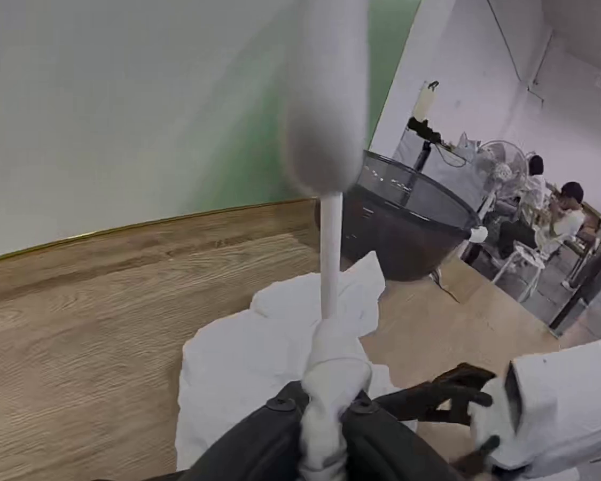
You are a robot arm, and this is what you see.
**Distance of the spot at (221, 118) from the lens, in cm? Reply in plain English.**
The spot at (221, 118) appears at a camera distance of 48 cm.

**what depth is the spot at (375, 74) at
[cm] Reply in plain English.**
The spot at (375, 74) has a depth from the camera of 67 cm.

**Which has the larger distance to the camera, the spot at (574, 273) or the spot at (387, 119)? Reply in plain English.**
Of the two, the spot at (574, 273) and the spot at (387, 119), the farther is the spot at (574, 273).

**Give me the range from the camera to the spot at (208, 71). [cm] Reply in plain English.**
The range from the camera to the spot at (208, 71) is 41 cm.

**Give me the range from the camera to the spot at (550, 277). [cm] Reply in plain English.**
The z-distance from the camera to the spot at (550, 277) is 308 cm.

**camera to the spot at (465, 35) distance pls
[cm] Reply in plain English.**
The depth of the spot at (465, 35) is 303 cm.

